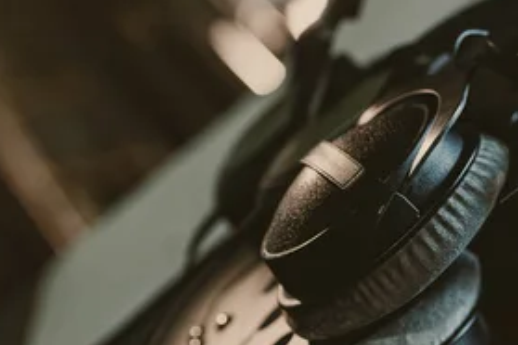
Prompt: Work out how long the ear cup at (413, 253) is.
Response: Around 94 millimetres.

Prompt: Estimate the distance between the camera and the ear cup at (413, 253).
Response: Around 682 millimetres.

